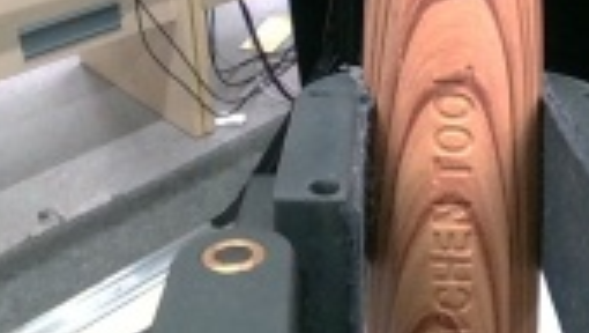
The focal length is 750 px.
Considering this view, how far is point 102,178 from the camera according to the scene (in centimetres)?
178.3

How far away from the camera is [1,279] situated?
153.5cm

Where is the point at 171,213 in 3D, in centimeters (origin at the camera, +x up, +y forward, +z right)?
(-9.7, 166.6, -25.8)

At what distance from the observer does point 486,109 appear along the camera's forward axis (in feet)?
0.307

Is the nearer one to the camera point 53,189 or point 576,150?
point 576,150

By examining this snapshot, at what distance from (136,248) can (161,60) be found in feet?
1.436

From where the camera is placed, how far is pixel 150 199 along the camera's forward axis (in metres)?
1.713

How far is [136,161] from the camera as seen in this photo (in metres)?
1.827

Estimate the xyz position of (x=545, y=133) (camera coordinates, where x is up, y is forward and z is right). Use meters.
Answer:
(0.004, 0.094, 0.032)

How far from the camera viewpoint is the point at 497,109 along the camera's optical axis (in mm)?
94

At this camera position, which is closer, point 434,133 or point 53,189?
point 434,133

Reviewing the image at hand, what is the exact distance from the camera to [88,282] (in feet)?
4.978

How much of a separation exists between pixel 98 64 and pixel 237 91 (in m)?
0.419

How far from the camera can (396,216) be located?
98 mm

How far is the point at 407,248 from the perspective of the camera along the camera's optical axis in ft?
0.320

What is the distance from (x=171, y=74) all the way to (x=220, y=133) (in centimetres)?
24.3

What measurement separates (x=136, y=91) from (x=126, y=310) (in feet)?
4.793

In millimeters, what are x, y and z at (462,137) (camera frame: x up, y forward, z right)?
(4, 94, 21)
